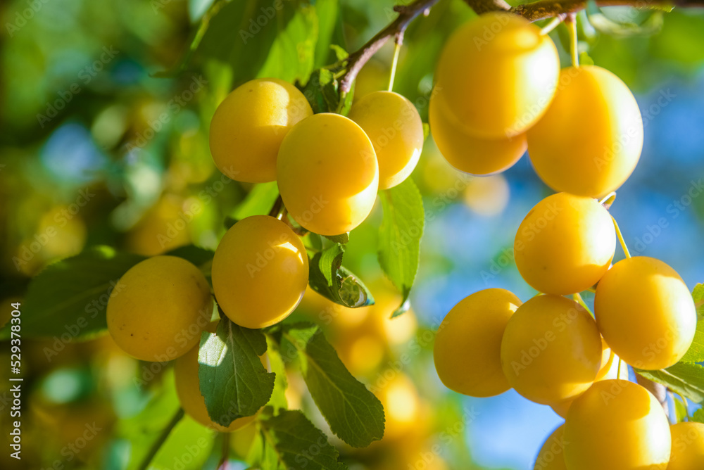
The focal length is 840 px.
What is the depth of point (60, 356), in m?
0.368
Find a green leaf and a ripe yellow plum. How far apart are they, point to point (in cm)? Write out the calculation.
Green leaf: pixel (401, 236), depth ≈ 25.2 cm
Ripe yellow plum: pixel (587, 134), depth ≈ 19.1 cm
Gap across the image ≈ 4.5 cm
Depth gap = 25.2 - 19.1 = 6.1 cm
Total distance = √(gap across the image² + depth gap²) = √(4.5² + 6.1²) = 7.6 cm
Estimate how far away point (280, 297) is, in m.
0.212
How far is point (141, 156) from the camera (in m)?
0.372
